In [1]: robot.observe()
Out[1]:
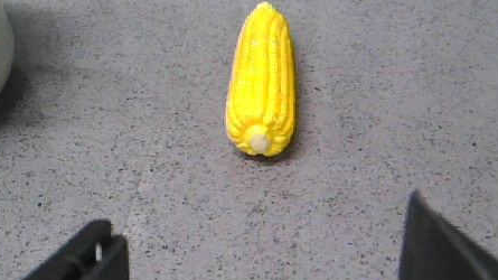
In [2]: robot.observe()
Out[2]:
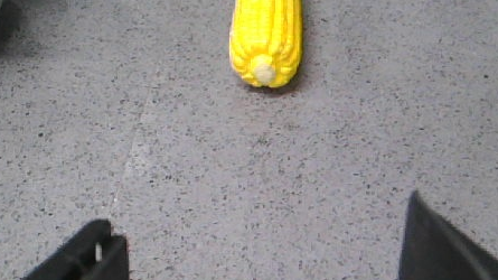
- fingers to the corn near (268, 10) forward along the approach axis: 0.27 m.
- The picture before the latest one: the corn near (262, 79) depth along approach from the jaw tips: 0.27 m.
